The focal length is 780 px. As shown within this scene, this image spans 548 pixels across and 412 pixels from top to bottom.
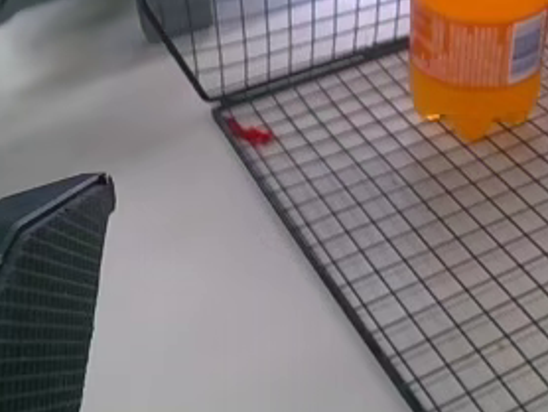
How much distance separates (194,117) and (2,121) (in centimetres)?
10.6

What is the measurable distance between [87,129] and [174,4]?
9.7cm

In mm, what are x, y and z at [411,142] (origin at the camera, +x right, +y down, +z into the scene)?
(68, -31, 381)

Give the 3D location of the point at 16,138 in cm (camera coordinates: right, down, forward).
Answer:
(-13.5, -3.6, 41.3)

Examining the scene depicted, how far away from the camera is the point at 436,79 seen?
1.159ft

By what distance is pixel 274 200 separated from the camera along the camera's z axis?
1.167ft

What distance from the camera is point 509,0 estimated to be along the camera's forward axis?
317 mm

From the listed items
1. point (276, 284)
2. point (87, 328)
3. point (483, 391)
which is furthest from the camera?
point (276, 284)

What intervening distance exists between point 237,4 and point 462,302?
0.265 meters

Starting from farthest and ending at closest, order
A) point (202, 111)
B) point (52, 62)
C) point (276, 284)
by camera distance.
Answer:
point (52, 62) > point (202, 111) > point (276, 284)

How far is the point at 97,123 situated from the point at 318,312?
17.7cm

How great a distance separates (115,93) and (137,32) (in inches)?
2.58

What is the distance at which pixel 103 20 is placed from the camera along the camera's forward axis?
49.8 cm

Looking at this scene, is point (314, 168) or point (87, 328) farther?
point (314, 168)

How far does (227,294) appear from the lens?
318mm

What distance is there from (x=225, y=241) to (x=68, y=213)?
0.255 meters

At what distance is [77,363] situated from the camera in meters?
0.089

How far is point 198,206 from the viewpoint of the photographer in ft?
1.179

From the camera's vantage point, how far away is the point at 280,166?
376 millimetres

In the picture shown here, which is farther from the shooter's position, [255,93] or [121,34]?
[121,34]

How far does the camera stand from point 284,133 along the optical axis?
39.6cm

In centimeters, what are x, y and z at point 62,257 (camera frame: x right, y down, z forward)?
(-2.3, 0.5, 8.5)

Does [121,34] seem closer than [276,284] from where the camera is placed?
No
